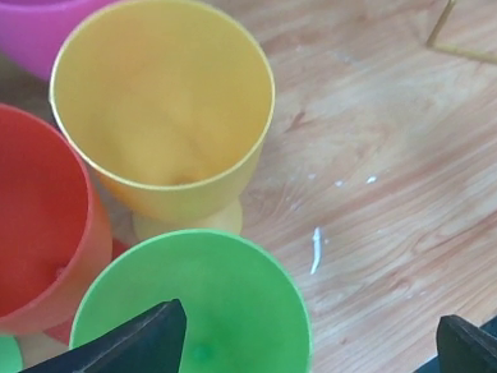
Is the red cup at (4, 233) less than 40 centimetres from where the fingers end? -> yes
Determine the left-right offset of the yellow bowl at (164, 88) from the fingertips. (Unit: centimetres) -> 7.7 centimetres to the left or so.
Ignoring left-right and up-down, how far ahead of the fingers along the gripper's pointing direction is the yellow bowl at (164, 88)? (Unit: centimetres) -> 14.3 centimetres from the fingertips.
